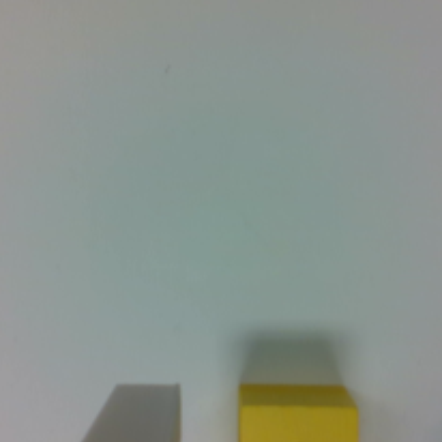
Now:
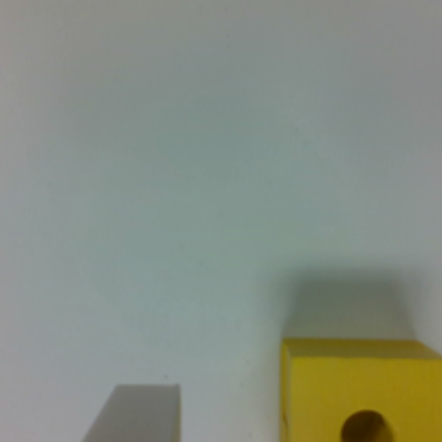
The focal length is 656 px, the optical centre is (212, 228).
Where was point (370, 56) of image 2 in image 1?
[306, 165]
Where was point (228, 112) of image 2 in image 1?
[196, 209]
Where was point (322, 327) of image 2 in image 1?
[270, 375]
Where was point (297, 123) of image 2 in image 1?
[250, 217]
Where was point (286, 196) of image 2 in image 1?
[242, 273]
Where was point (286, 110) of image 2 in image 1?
[241, 207]
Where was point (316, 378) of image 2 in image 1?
[260, 421]
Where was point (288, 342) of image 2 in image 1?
[243, 387]
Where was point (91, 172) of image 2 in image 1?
[89, 256]
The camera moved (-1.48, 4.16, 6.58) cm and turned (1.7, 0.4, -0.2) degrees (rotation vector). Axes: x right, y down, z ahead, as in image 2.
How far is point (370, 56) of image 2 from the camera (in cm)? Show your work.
Same point in image 1: (306, 165)
Lens distortion: small
With the camera's turn undone = (306, 165) rotated by (-1.7, -0.4, 0.2) degrees = (301, 185)
Disparity in y = 185 - 56 = 129 px
Pixels from centre = 185 - 228 = -43 px
Depth = (focal length * move down - pixels from centre * move ahead) / disparity = (656 * 4.16 - (-43) * 6.58) / 129 = (2728.96 - (-282.94)) / 129 = 3011.9 / 129 = 23.3 cm
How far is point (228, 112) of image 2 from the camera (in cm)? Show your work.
Same point in image 1: (196, 209)
Lens distortion: small
With the camera's turn undone = (196, 209) rotated by (-1.7, -0.4, 0.2) degrees = (191, 228)
Disparity in y = 228 - 112 = 116 px
Pixels from centre = 228 - 228 = 0 px
Depth = (focal length * move down - pixels from centre * move ahead) / disparity = (656 * 4.16 - 0 * 6.58) / 116 = (2728.96 - 0) / 116 = 2728.96 / 116 = 23.5 cm
